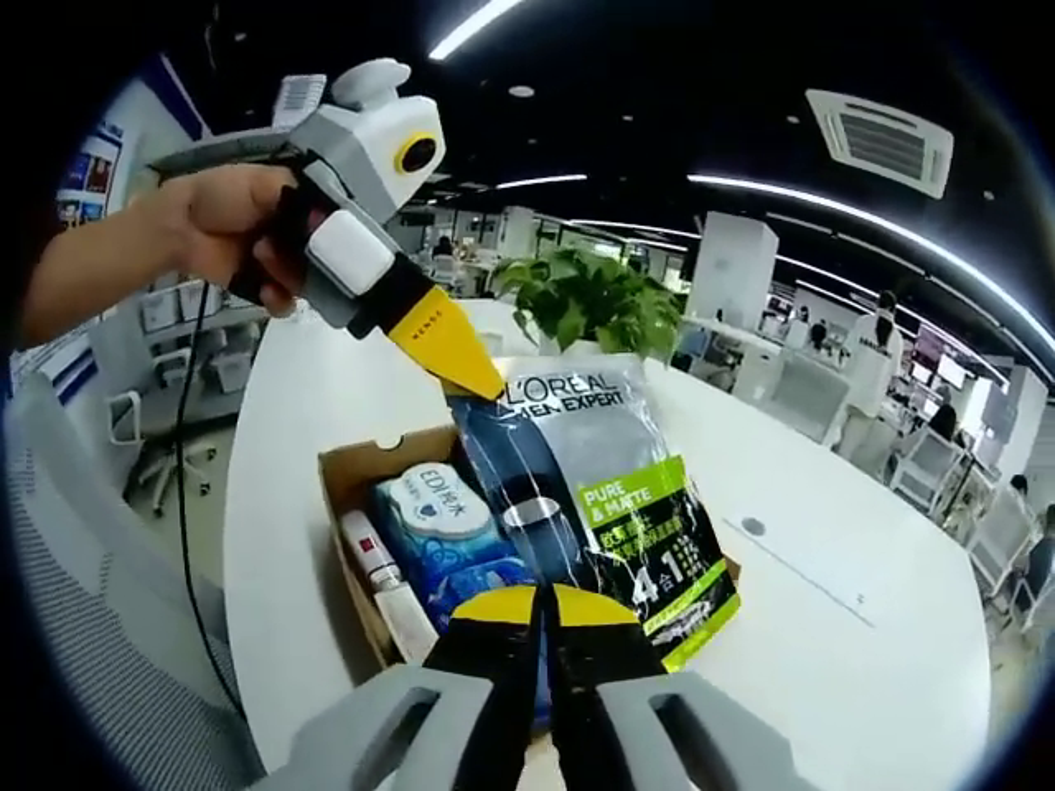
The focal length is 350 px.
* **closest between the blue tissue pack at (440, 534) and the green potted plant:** blue tissue pack
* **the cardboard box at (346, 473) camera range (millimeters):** 300
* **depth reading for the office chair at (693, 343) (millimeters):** 3880
